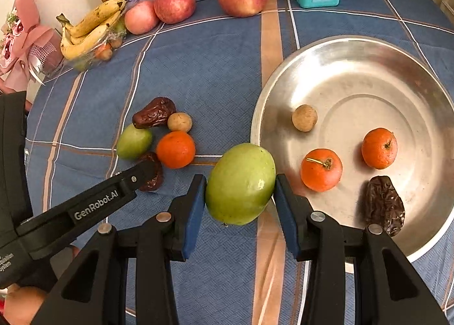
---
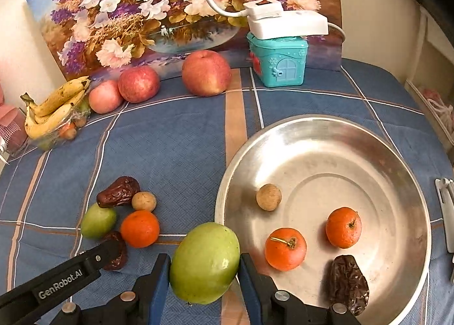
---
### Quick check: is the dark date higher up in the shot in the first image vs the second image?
yes

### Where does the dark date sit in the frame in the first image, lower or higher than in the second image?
higher

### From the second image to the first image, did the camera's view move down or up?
down

